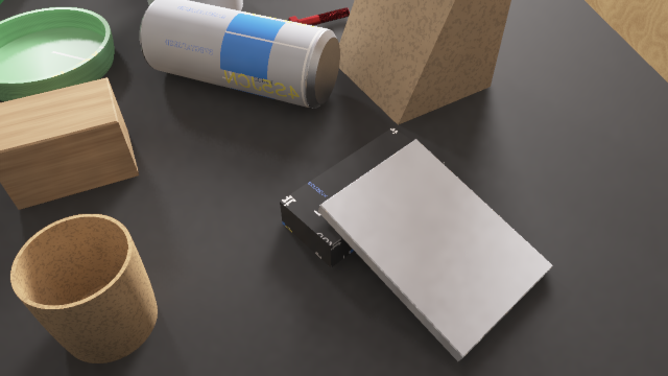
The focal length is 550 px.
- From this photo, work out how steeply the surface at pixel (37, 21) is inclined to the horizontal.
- 85°
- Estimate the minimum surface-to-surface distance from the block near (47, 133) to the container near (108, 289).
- 7.1 cm
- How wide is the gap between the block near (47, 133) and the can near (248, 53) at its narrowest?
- 5.0 cm
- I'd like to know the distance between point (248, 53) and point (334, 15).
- 12.6 cm
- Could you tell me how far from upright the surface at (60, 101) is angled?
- 90°
